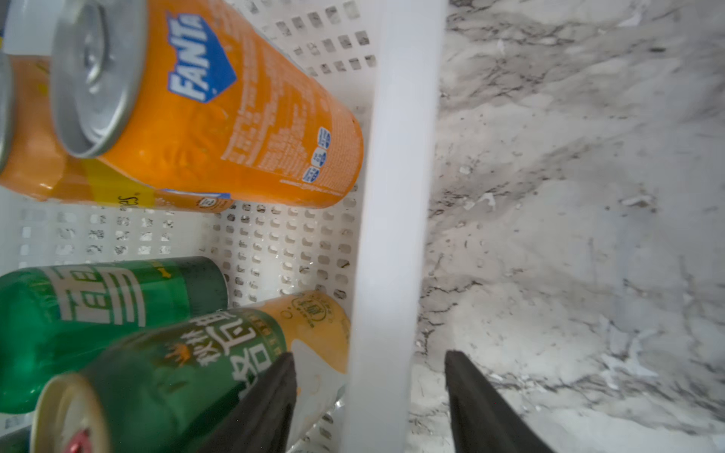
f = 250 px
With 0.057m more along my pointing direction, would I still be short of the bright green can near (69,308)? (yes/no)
no
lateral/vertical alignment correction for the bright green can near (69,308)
left: 0.142m and up: 0.000m
